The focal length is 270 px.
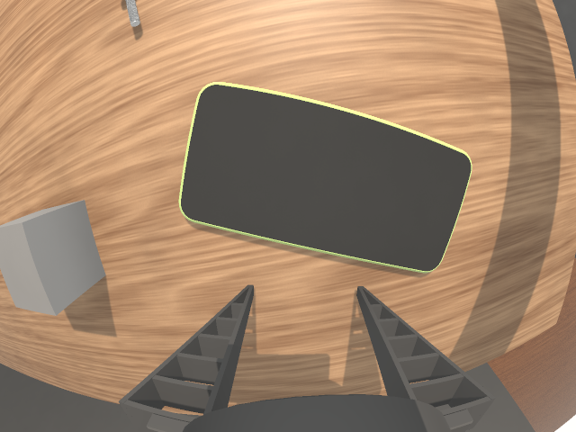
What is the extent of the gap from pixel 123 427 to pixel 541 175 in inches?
26.87

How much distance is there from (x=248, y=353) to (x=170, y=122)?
159mm

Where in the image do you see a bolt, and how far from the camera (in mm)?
(132, 13), 105 mm

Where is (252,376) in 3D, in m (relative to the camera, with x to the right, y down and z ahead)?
(-0.027, 0.124, 0.178)

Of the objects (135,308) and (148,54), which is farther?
(135,308)

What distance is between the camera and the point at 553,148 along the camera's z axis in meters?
0.125

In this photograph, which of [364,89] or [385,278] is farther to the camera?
[385,278]

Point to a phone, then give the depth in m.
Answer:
[320,177], 0.130 m

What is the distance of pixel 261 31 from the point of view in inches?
4.66

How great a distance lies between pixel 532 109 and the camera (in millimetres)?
120

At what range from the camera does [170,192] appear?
143mm

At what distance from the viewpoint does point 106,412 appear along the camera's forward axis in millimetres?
351

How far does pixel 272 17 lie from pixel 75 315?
27.4 centimetres

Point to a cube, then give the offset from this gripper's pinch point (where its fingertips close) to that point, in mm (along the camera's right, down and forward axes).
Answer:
(49, 257), offset (-148, -19, -40)

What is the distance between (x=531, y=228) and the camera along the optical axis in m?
0.142

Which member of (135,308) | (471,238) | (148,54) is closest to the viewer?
(148,54)

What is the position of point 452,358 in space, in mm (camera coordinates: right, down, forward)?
(139, 121, 173)

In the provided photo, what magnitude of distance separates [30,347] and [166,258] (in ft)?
1.000

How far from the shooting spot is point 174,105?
0.426 feet

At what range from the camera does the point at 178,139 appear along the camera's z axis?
0.442 ft
